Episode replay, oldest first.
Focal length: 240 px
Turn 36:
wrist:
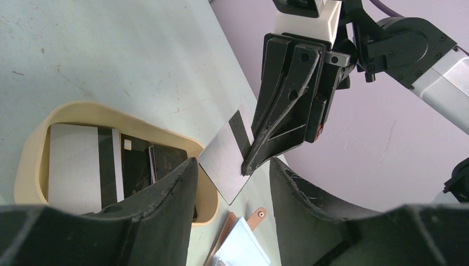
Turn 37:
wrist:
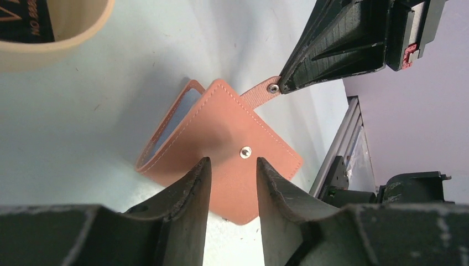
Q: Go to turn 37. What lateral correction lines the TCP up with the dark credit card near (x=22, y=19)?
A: Left: 8.4 centimeters
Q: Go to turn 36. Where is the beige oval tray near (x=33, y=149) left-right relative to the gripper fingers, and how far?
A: Left: 13.5 centimeters
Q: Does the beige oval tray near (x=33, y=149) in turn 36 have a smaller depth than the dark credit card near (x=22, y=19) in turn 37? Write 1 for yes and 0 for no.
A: 0
